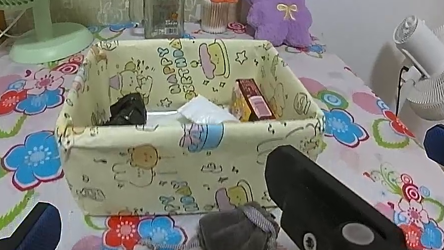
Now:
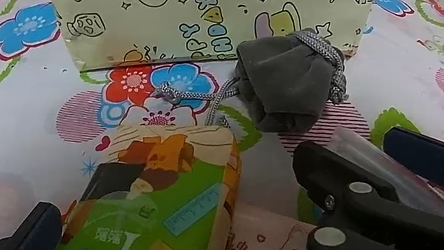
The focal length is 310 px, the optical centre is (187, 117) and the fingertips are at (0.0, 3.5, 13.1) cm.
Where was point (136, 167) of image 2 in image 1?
out of view
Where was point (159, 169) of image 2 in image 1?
out of view
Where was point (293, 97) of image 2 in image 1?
out of view
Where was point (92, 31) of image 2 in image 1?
[95, 198]
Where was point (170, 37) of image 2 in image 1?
[152, 204]
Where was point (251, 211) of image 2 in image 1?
out of view
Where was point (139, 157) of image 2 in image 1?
out of view
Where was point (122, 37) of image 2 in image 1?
[117, 203]
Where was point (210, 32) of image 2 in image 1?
[182, 200]
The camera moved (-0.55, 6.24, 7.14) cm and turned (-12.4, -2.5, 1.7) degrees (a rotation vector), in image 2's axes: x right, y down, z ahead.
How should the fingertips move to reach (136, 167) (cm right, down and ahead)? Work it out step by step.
In image 1: out of view, so can't triangulate
Depth by eye ≈ 11.1 cm
Right of the camera = (x - centre x) · depth / focal length = (136 - 187) · 11.1 / 310 = -1.8 cm
Down from the camera = (y - centre y) · depth / focal length = (167 - 117) · 11.1 / 310 = 1.8 cm
From the fingertips = (right, down, depth) - fingertips = (-1.8, 1.8, 11.1) - (0.0, 3.5, 13.1) = (-1.8, -1.7, -2.0) cm
Is that point where the fingertips would close? no
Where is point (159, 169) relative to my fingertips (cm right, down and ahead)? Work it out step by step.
In image 1: out of view, so can't triangulate
Depth by eye ≈ 10.8 cm
Right of the camera = (x - centre x) · depth / focal length = (159 - 187) · 10.8 / 310 = -1.0 cm
Down from the camera = (y - centre y) · depth / focal length = (169 - 117) · 10.8 / 310 = 1.8 cm
From the fingertips = (right, down, depth) - fingertips = (-1.0, 1.8, 10.8) - (0.0, 3.5, 13.1) = (-1.0, -1.7, -2.3) cm
Is that point where the fingertips would close? no
